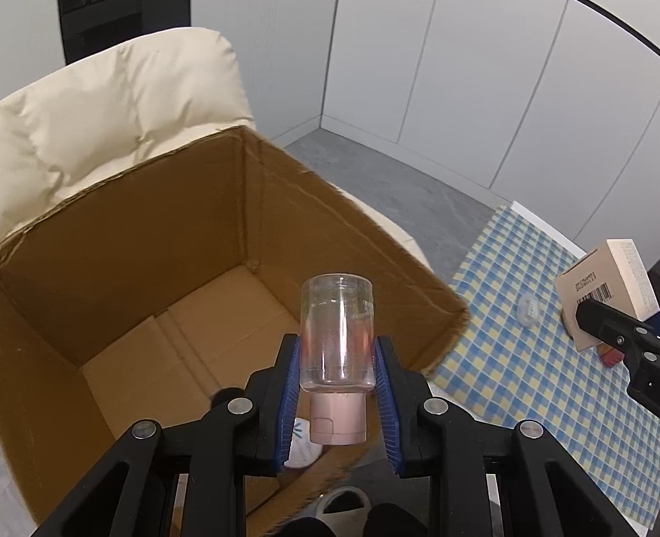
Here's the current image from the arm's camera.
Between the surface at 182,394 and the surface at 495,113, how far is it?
About 131.6cm
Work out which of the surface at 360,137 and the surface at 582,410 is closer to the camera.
The surface at 582,410
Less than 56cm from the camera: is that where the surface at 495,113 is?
No
